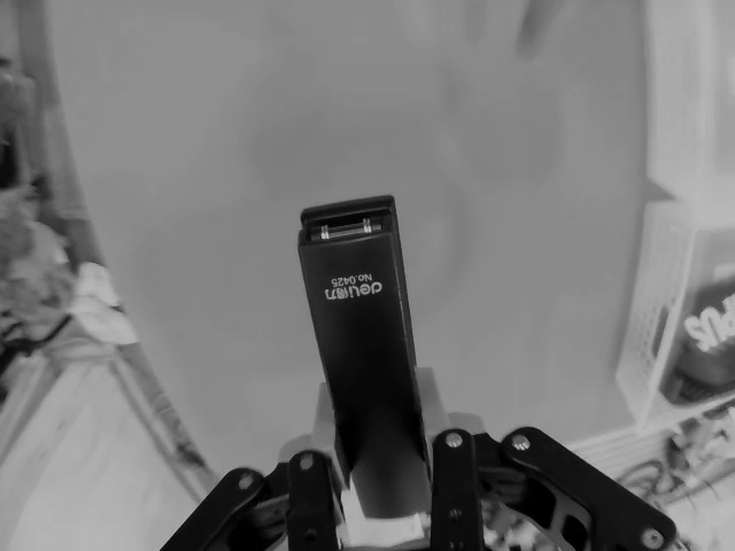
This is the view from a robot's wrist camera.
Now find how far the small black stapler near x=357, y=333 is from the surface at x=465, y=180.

7.6 inches

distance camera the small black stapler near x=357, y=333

4.6 inches

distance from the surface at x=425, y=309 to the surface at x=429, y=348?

1.5 inches

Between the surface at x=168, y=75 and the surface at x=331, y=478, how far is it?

10.1 inches

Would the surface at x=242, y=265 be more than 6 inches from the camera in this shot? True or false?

true

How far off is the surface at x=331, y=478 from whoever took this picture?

3.9 inches

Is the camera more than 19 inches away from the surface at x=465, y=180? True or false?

false

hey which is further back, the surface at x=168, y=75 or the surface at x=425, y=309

the surface at x=425, y=309

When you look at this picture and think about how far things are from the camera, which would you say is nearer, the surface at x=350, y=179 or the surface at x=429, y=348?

the surface at x=350, y=179

